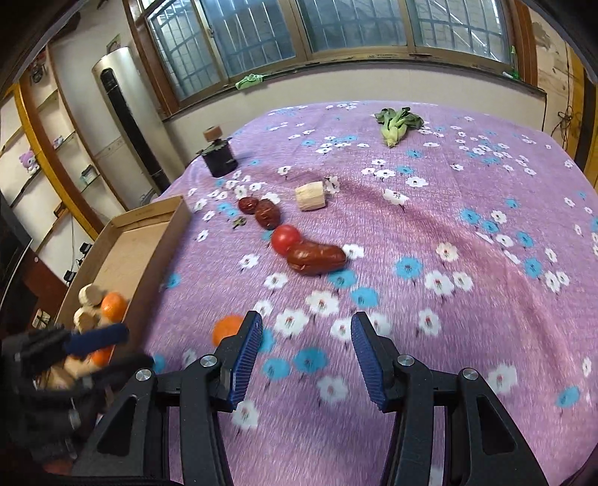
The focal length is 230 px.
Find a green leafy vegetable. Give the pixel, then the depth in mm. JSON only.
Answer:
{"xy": [396, 125], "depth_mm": 324}

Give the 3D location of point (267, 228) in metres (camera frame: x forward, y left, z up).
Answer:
(0.248, 0.041, 0.032)

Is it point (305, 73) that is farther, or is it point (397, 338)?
point (305, 73)

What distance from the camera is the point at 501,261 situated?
0.136m

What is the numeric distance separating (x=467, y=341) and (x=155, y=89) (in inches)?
92.68

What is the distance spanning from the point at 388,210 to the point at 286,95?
4.340 ft

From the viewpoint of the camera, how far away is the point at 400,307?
15.9cm

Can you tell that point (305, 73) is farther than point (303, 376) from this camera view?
Yes

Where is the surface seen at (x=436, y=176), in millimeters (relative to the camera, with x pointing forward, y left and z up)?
(246, -168, 103)

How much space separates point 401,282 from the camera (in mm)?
172

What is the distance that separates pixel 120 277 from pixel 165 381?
29.7 cm

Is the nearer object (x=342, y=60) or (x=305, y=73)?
(x=342, y=60)

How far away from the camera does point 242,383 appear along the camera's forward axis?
0.076m

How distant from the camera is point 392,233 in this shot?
205 millimetres

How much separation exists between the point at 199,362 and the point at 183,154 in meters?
2.303

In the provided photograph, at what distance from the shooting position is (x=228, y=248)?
0.819ft

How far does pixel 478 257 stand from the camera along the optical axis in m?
0.153

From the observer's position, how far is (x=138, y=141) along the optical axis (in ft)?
4.201
